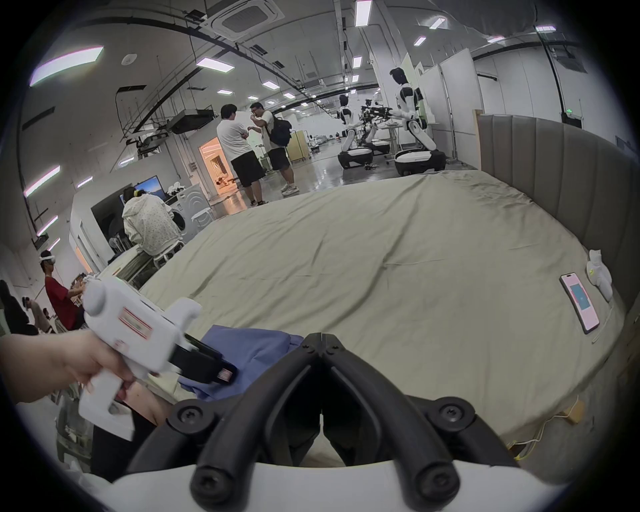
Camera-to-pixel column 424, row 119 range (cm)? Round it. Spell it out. One hundred eighty-seven centimetres.
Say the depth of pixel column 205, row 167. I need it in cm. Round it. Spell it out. Six hundred fifty-four centimetres.
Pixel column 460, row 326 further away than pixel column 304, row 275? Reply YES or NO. NO.
